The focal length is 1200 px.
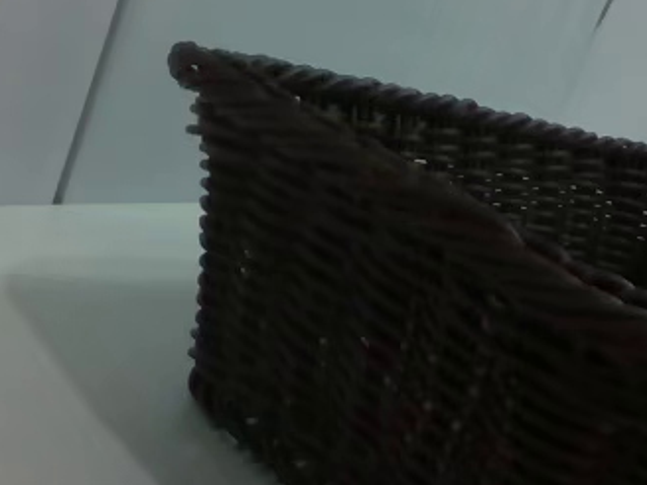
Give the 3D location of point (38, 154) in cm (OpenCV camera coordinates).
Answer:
(-12.4, -3.8, 51.5)

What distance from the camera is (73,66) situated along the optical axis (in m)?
0.501

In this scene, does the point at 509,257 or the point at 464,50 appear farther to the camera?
the point at 464,50

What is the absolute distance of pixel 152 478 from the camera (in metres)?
0.366

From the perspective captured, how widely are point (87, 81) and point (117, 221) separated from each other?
0.240 ft

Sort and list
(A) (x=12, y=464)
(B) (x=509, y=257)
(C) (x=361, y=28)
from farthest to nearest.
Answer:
(C) (x=361, y=28) > (A) (x=12, y=464) > (B) (x=509, y=257)

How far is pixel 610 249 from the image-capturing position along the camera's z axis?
0.570 meters

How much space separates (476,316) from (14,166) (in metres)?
0.273

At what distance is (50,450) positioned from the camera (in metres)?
0.359

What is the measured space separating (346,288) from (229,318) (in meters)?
0.063

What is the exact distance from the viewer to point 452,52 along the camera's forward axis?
27.16 inches

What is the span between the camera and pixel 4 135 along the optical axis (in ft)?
1.625

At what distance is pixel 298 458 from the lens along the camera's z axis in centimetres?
37.7

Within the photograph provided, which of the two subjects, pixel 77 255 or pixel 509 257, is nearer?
pixel 509 257

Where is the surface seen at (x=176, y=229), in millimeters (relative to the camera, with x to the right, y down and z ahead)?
(-71, -6, 575)

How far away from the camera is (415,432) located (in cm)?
33.2

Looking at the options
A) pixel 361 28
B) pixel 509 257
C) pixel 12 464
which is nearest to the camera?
pixel 509 257

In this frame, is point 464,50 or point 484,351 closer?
point 484,351

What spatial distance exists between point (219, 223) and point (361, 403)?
0.076 metres

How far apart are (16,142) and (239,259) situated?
169 mm

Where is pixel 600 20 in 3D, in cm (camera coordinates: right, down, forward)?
(18.1, -14.6, 79.3)

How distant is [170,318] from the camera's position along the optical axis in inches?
18.80

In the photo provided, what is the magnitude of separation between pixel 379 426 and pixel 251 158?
0.284ft
